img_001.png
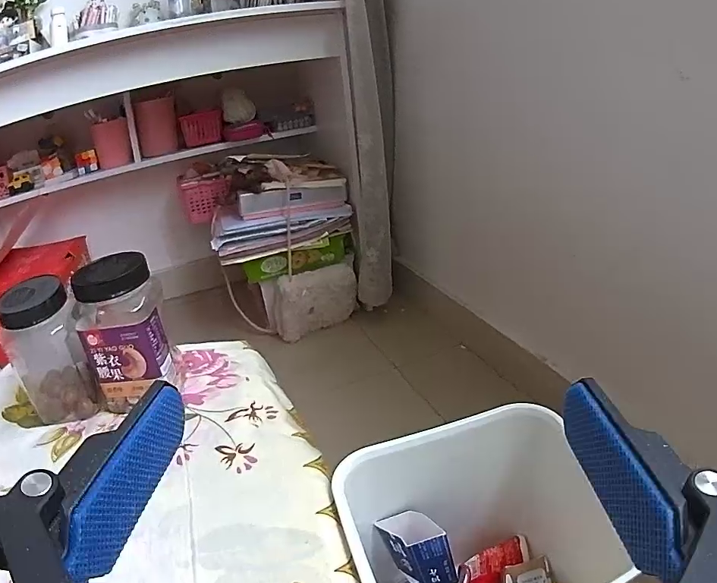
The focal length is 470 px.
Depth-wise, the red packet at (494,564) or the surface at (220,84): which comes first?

Weighing the red packet at (494,564) against the surface at (220,84) for camera distance, the nearer is the red packet at (494,564).

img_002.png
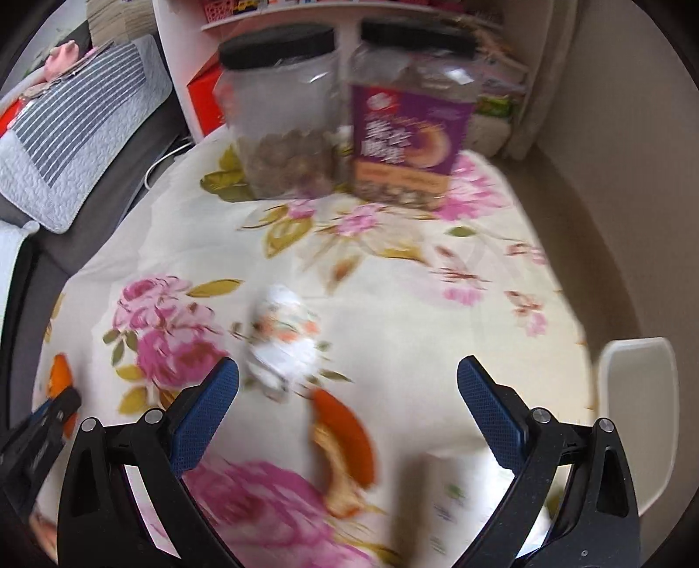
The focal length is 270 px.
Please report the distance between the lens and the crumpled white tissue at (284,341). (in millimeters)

The crumpled white tissue at (284,341) is at a depth of 153 mm.

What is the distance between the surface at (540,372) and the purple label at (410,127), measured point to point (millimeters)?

The real-world distance between the surface at (540,372) and the purple label at (410,127) is approximately 213 mm.

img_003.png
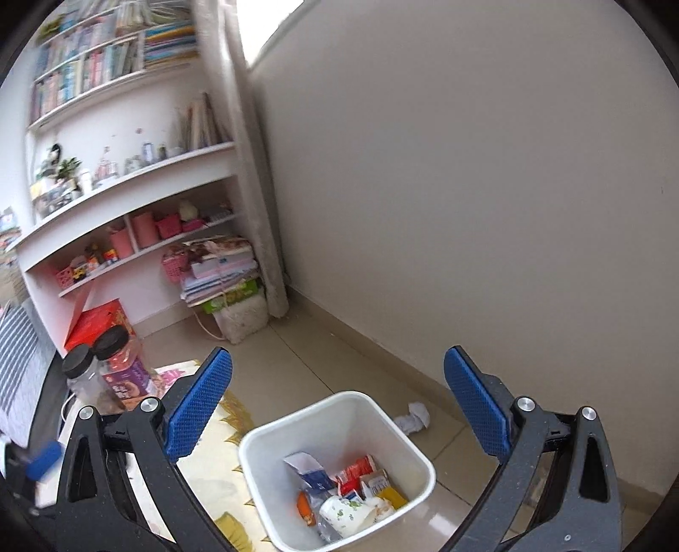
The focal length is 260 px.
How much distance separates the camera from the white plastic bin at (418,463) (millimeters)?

The white plastic bin at (418,463) lies at roughly 267 mm from the camera.

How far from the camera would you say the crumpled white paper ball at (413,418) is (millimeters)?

Measured from the camera, the crumpled white paper ball at (413,418) is 543 mm away.

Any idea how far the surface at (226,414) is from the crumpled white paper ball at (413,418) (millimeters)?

The real-world distance between the surface at (226,414) and the crumpled white paper ball at (413,418) is approximately 419 mm.

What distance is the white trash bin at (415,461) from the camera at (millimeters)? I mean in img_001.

The range from the camera to the white trash bin at (415,461) is 432 mm.

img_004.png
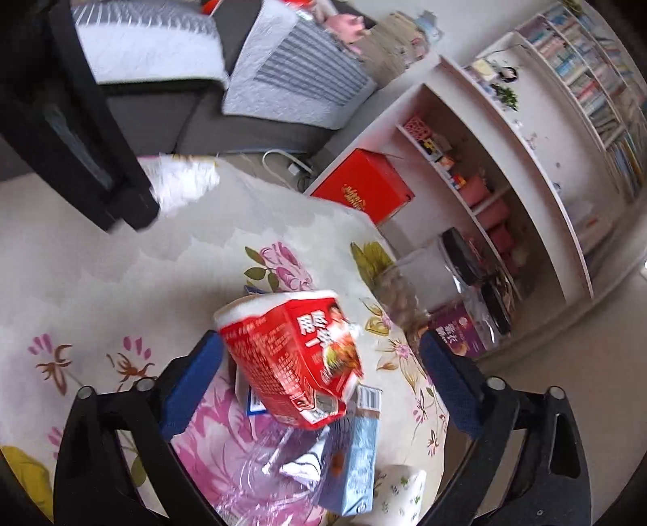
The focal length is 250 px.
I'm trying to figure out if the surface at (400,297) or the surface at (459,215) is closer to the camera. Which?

In the depth comparison of the surface at (400,297) and the surface at (459,215), the closer one is the surface at (400,297).

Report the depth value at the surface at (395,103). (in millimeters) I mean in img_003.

The surface at (395,103) sits 401 mm from the camera.

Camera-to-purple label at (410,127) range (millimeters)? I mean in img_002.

From where the picture was taken, the purple label at (410,127) is about 171 mm away.

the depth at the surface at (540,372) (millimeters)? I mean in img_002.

Along the camera's viewing axis, the surface at (540,372) is 165 mm out.

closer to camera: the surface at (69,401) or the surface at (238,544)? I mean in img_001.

Depth-wise, of the surface at (69,401) and the surface at (238,544), the nearer is the surface at (238,544).

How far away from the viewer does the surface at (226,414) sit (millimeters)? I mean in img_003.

The distance from the camera to the surface at (226,414) is 408 mm.

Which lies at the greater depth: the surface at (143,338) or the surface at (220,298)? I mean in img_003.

Comparing the surface at (220,298) and the surface at (143,338), the more distant object is the surface at (143,338).

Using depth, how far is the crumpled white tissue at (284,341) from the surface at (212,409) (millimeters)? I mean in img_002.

The distance separating the crumpled white tissue at (284,341) and the surface at (212,409) is roughly 74 mm.

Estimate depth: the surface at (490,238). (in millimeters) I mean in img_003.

The surface at (490,238) sits 367 mm from the camera.

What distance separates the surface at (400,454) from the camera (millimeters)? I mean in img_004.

Along the camera's viewing axis, the surface at (400,454) is 242 mm out.

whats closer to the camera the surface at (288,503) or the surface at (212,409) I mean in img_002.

Of the surface at (288,503) and the surface at (212,409), the shallower in depth is the surface at (212,409).

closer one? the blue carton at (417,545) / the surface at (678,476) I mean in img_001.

Of the blue carton at (417,545) and the surface at (678,476), the one in front from the camera's view is the surface at (678,476).

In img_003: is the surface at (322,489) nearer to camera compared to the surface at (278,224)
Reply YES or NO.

YES

